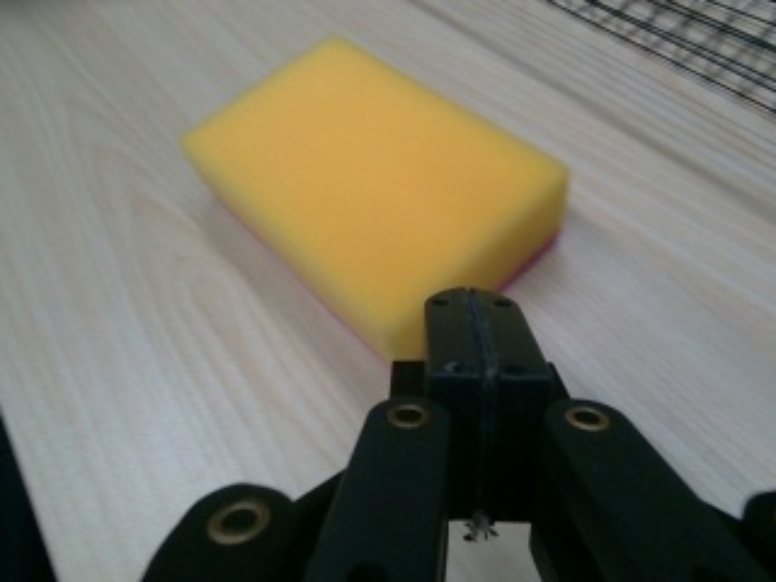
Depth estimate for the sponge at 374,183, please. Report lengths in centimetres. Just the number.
14.8
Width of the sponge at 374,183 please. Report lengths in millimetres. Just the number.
68
